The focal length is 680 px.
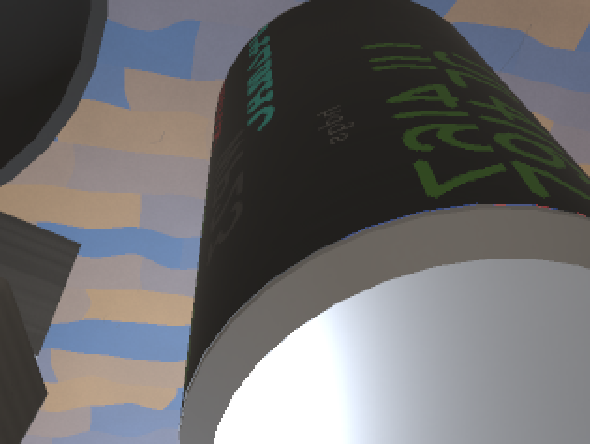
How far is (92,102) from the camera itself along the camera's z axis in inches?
6.96

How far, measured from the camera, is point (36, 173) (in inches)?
7.35

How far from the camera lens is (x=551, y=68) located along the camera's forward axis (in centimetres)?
17.7

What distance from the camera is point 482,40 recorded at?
172 millimetres

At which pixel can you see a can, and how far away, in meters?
(416, 319), 0.077 meters

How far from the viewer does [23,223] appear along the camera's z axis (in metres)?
0.193

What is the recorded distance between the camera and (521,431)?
8.8cm

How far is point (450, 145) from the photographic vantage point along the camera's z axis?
0.288ft

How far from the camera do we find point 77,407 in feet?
0.761
